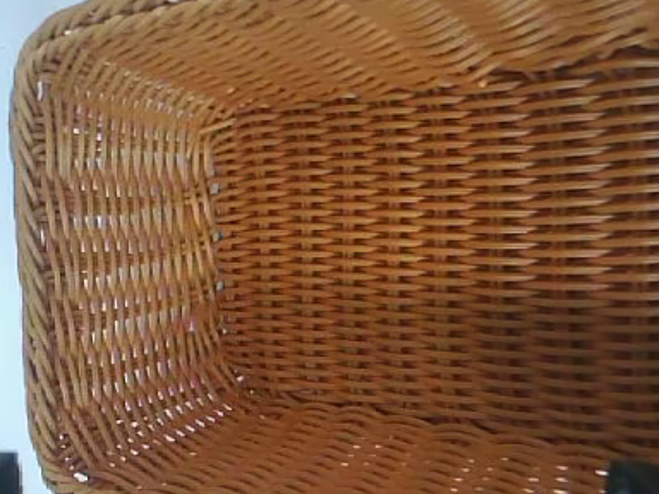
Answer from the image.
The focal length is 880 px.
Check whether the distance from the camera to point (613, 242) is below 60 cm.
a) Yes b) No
a
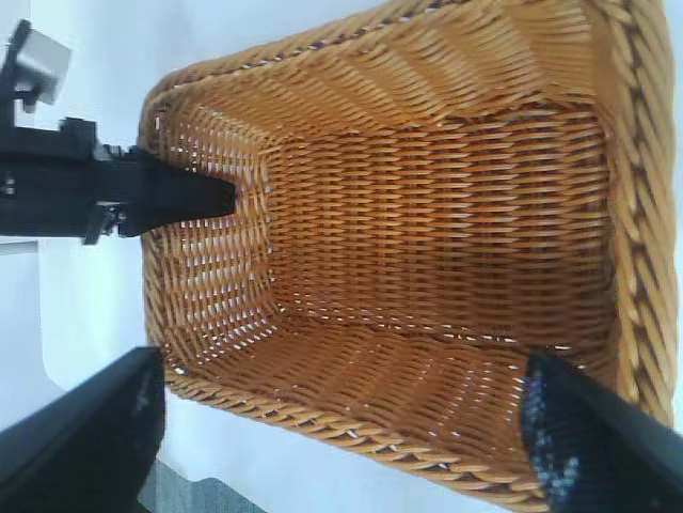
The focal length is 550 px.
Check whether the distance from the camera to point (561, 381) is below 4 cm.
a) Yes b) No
b
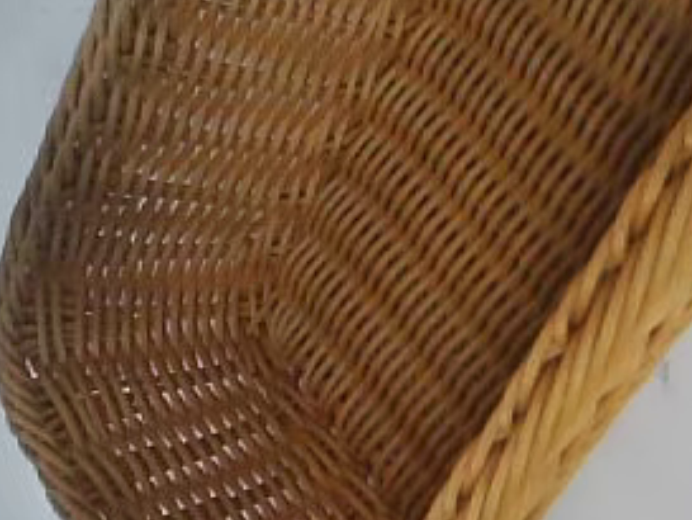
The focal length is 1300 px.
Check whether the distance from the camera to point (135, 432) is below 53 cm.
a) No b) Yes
b
